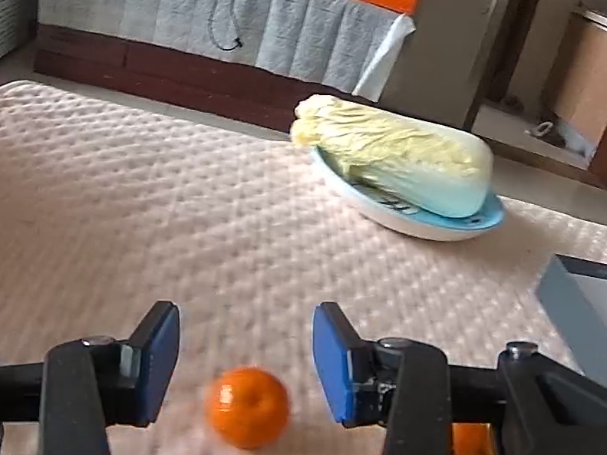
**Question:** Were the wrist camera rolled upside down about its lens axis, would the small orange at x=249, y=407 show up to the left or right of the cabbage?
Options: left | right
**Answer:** right

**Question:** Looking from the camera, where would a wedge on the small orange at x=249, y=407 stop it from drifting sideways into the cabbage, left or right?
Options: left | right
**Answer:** right

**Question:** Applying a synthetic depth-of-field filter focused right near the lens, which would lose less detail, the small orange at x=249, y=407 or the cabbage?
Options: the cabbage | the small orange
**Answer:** the small orange

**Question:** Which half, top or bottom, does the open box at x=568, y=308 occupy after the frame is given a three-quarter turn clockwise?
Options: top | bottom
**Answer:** top

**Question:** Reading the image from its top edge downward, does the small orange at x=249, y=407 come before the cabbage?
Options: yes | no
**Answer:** no

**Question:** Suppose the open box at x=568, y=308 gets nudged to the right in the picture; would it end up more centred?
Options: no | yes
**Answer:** no

